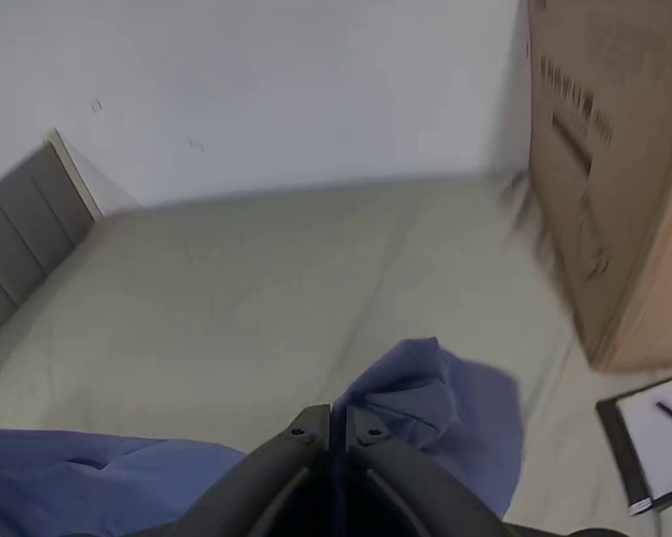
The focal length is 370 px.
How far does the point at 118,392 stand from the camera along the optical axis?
1.912 ft

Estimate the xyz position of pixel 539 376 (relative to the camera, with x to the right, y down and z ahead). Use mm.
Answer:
(285, 154, 460)

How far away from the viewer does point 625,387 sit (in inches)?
15.95

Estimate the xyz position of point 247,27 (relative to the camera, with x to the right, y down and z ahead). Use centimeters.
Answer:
(-21.8, -58.8, 76.9)

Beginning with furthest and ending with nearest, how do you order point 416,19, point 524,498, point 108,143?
point 108,143 > point 416,19 > point 524,498

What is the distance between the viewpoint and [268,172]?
104.4cm

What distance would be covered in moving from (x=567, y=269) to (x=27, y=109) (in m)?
1.777

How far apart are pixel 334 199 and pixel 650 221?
72.3 centimetres

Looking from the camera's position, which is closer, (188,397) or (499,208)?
(188,397)

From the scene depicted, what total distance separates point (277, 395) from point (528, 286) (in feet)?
1.474

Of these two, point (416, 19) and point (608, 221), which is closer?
point (608, 221)

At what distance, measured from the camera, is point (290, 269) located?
29.37 inches

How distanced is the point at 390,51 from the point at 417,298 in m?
0.569

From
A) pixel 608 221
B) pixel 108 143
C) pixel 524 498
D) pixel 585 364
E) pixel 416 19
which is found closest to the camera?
pixel 524 498

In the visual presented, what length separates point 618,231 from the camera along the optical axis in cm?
37.4

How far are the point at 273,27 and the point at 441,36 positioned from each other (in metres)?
0.396

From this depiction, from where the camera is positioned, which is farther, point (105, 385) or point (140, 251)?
point (140, 251)

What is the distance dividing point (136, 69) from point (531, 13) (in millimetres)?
1041

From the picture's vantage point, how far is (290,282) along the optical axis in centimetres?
71.7

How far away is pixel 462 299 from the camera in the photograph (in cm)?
59.6

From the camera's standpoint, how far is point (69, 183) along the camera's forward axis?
44.38 inches

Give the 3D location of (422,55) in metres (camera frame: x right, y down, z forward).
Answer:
(0.199, -0.489, 0.748)

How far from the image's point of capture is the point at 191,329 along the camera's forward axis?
0.674 metres
